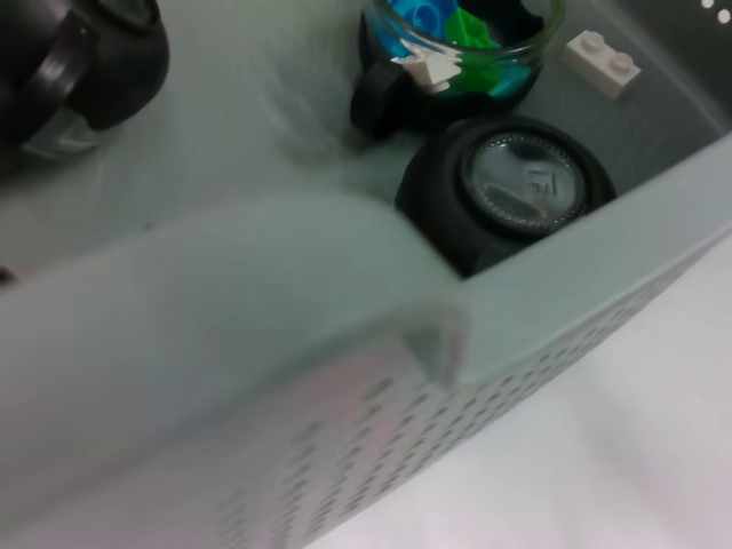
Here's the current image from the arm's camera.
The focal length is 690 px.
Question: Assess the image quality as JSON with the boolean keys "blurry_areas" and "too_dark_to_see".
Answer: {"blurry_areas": true, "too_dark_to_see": false}

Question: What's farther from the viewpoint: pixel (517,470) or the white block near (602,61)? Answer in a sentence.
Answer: Ranking pixel (517,470) and the white block near (602,61) by depth, the farther comes out as the white block near (602,61).

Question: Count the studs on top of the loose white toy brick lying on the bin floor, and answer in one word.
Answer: Two

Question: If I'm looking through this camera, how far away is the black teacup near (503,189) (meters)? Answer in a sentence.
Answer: Seen from the camera, the black teacup near (503,189) lies at a depth of 0.217 metres.

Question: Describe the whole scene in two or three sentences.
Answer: A grey plastic bin with a perforated outer side stands on a white surface, seen from above near one corner. Inside it are dark, rounded cup-like items with clear glass parts, one of them holding colourful plastic blocks. A white toy brick with two studs lies loose on the bin floor.

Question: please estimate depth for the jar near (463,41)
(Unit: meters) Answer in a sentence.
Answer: Judging by eye, the jar near (463,41) is 0.267 metres from the camera.

